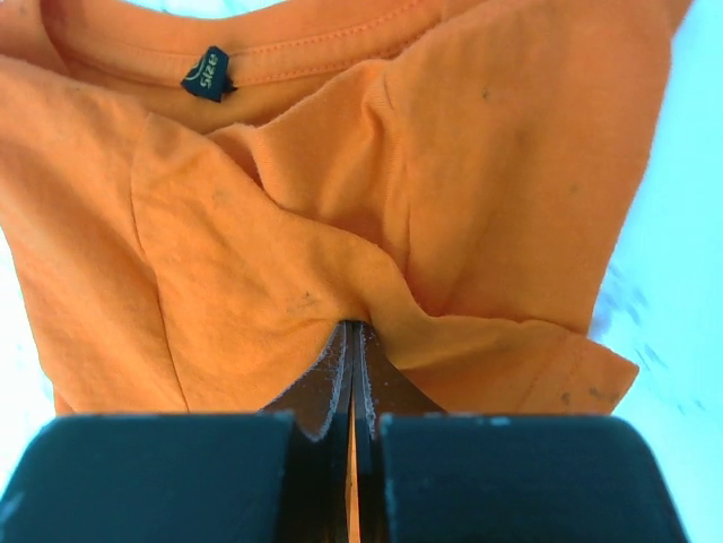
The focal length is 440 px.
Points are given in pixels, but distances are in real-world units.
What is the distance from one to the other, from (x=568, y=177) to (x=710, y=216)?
0.122 feet

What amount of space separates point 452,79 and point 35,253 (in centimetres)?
16.3

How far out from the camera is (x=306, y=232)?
0.440 ft

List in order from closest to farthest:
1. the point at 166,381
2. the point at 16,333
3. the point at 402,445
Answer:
the point at 402,445 → the point at 166,381 → the point at 16,333

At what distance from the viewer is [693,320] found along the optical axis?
0.399ft

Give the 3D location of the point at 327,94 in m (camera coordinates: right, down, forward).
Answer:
(-0.009, -0.052, 0.128)

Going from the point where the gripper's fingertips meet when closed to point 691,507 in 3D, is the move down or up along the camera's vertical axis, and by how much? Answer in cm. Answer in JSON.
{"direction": "down", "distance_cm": 5.2}

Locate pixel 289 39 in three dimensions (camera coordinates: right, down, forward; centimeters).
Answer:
(-2.1, -7.1, 13.3)

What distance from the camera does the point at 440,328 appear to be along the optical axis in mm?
129

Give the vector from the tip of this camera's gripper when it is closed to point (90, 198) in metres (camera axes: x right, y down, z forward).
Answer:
(-0.094, -0.047, 0.007)

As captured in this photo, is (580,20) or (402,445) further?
(580,20)

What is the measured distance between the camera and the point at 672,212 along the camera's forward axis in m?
0.117

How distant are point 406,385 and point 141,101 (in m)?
0.131

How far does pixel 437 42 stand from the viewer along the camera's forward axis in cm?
11.5

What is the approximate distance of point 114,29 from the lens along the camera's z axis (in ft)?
0.488

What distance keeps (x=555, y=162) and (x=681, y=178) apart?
3.2 cm

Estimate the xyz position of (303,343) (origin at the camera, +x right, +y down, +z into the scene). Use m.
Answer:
(-0.018, 0.023, 0.144)

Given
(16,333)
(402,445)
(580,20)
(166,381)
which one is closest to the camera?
(402,445)

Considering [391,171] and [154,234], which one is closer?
[391,171]

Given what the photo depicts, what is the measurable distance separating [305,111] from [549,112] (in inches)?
2.67

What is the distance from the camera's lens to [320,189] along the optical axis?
13.4cm

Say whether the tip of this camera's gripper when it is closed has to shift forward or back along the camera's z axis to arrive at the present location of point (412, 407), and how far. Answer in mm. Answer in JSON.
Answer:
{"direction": "back", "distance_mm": 69}

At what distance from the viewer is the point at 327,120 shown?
13.0cm

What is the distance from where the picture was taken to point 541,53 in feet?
0.371

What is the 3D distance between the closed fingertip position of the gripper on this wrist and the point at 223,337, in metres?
0.045

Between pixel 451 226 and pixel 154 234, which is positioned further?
pixel 154 234

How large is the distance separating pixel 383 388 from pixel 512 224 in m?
0.064
